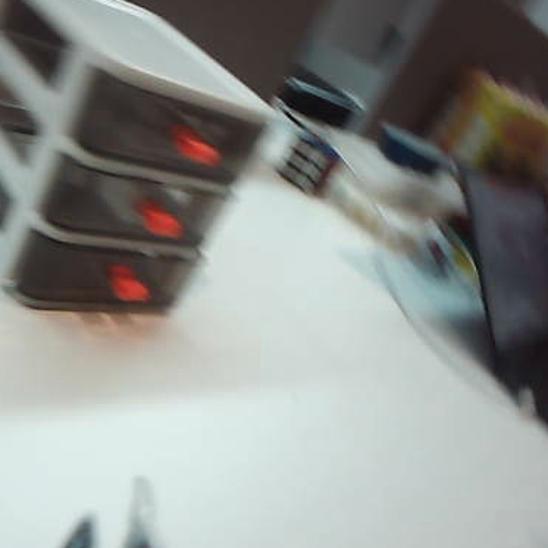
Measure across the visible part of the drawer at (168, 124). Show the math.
Physical span ≈ 4.0 cm
Edge pixels: (155, 166), (176, 101)
Span in the image = √((176 - 155)² + (166 - 101)²) = 68 px
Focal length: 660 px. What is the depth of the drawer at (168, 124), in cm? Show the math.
Depth = focal length × physical span / span in the image = 660 × 4.0 / 68 = 38.8 cm
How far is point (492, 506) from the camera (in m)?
0.484
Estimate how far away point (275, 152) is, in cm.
104.8
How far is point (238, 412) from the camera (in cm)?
42.4
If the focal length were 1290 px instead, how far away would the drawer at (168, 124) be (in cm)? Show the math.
Depth = focal length × physical span / span in the image = 1290 × 4.0 / 68 = 75.9 cm
